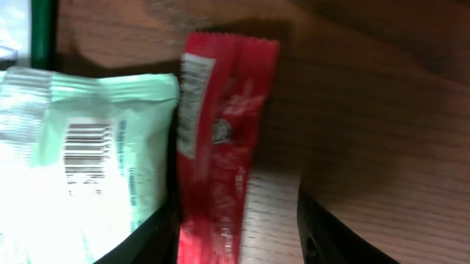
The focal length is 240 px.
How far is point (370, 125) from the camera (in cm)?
8.6
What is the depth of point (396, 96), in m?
0.083
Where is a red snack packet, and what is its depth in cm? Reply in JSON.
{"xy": [229, 61], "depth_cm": 7.6}
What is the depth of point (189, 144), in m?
0.081
